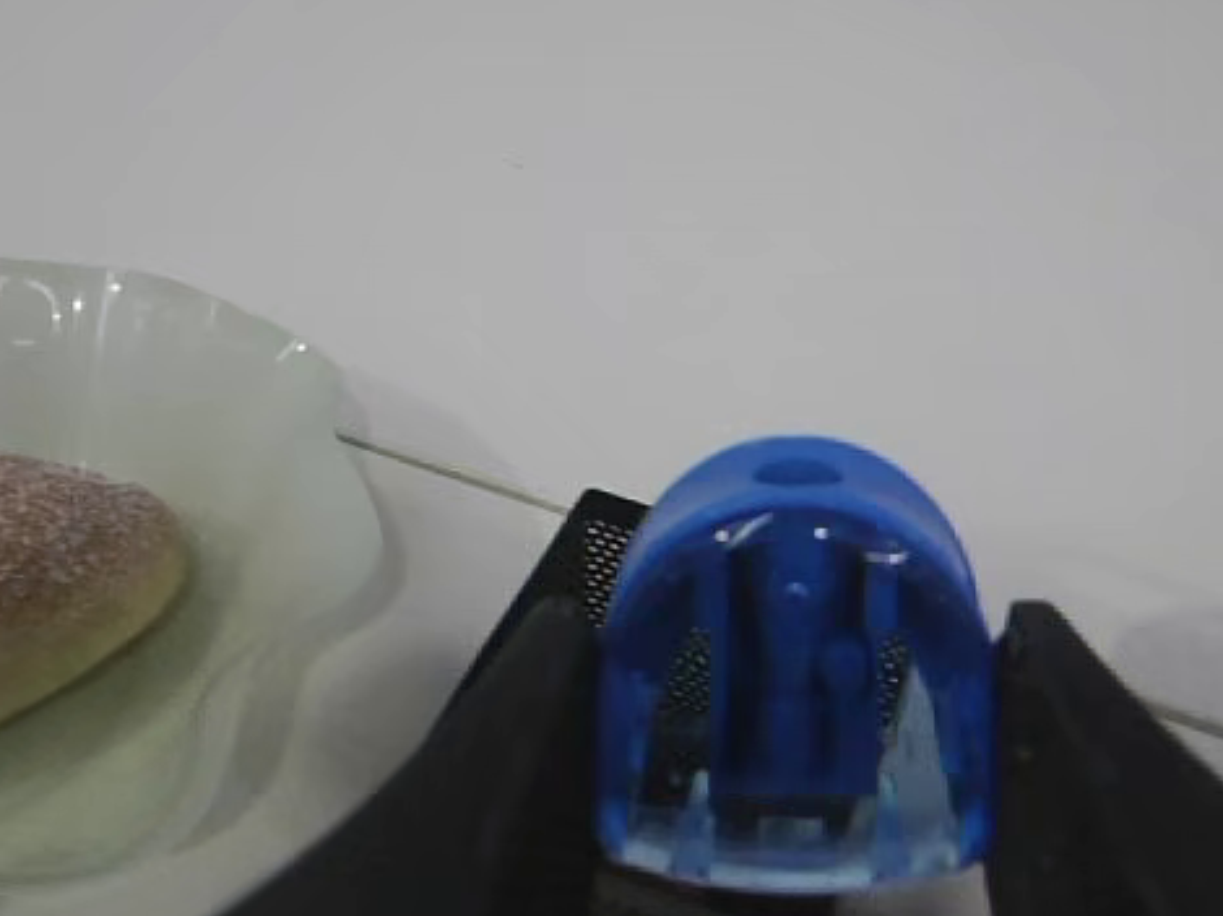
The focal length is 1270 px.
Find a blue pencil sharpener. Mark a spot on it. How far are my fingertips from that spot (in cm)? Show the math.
Where the fingertips would meet: at (786, 637), depth ~ 12.1 cm
Blue pencil sharpener: at (797, 641), depth ~ 11.1 cm
Ahead = object depth - fingertip depth = 11.1 - 12.1 = -1.0 cm
Right of the fingertips ~ 0.1 cm
Down from the fingertips ~ -0.2 cm
Total distance = sqrt(ahead**2 + right**2 + down**2) = sqrt((-1.0)**2 + 0.1**2 + (-0.2)**2) = 1.0 cm
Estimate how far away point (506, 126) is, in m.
0.556
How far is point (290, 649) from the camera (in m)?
0.314
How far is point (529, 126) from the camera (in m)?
0.558
